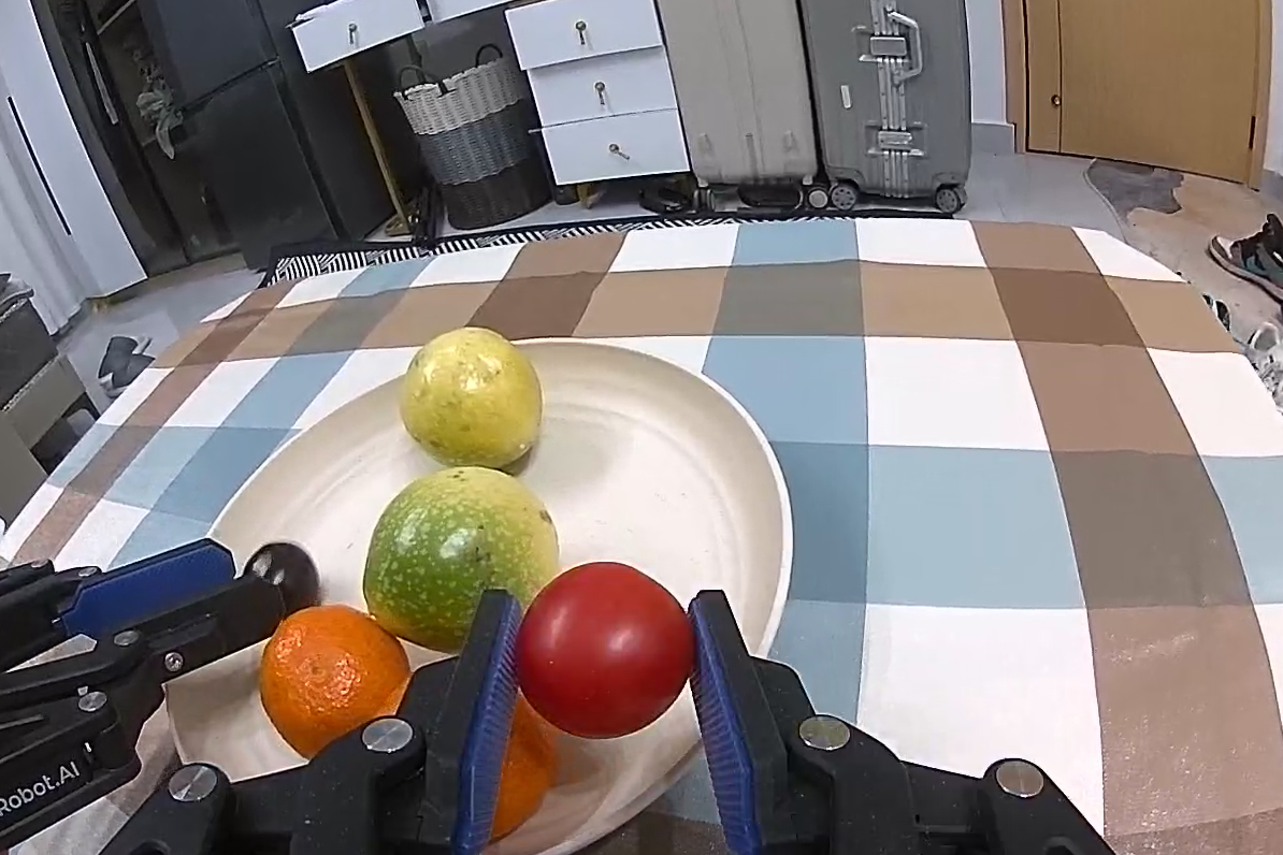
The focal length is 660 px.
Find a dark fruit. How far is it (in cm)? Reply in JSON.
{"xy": [285, 566], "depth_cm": 19.6}
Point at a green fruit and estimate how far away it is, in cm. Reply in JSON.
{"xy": [460, 554], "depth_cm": 16.5}
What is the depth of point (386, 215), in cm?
224.1
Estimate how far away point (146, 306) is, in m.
2.65
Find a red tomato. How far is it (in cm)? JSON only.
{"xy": [602, 650], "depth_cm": 10.5}
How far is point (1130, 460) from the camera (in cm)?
18.6
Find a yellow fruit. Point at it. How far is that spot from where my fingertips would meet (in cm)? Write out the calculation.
Where the fingertips would meet: pixel (608, 631), depth ≈ 12.9 cm
Yellow fruit: pixel (471, 397), depth ≈ 22.5 cm
Forward = object depth - fingertip depth = 22.5 - 12.9 = 9.6 cm
Right of the fingertips ≈ -4.7 cm
Down from the fingertips ≈ -5.4 cm
Distance = √(forward² + right² + down²) = √(9.6² + (-4.7)² + (-5.4)²) = 12.0 cm
